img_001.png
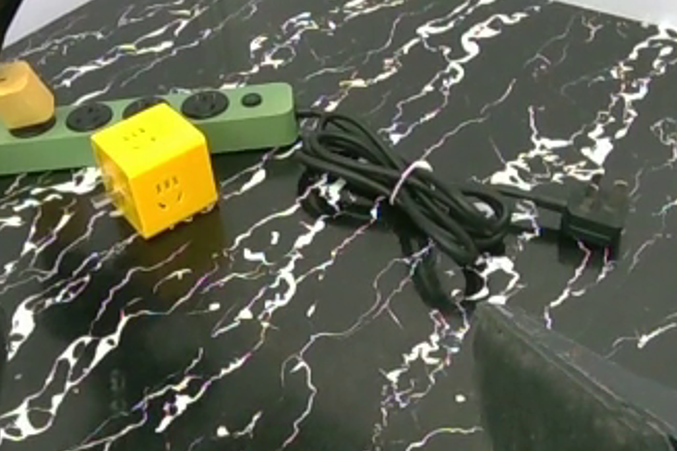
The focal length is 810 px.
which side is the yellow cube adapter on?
Left
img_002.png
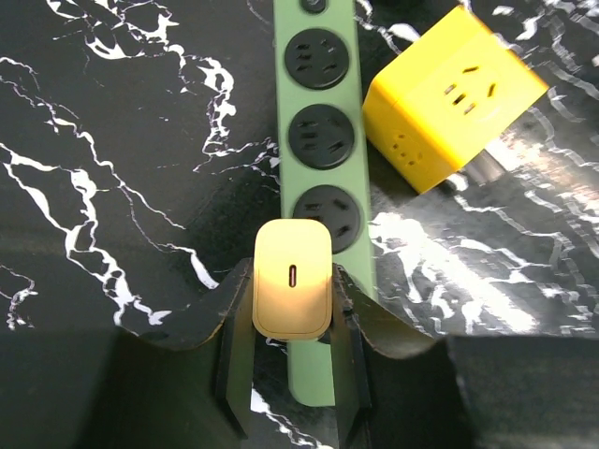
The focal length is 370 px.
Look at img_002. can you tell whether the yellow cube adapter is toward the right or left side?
Right
